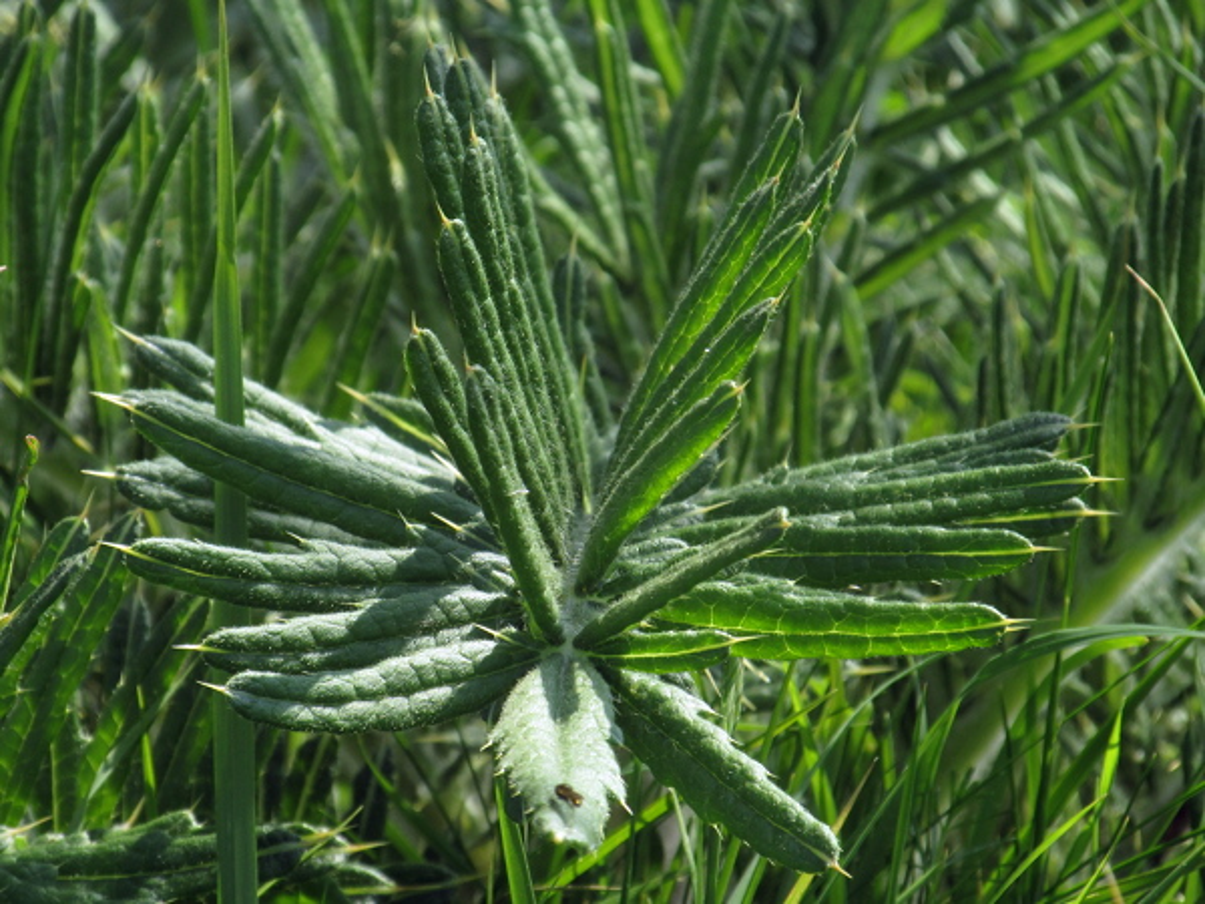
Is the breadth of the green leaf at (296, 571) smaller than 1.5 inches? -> Yes.
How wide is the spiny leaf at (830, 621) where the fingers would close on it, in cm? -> ~1.5 centimeters.
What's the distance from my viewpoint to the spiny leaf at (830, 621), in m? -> ~0.499 meters.
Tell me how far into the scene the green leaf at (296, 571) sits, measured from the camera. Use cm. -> ~50.2 centimeters.
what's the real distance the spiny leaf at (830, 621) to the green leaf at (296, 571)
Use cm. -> ~13.5 centimeters.
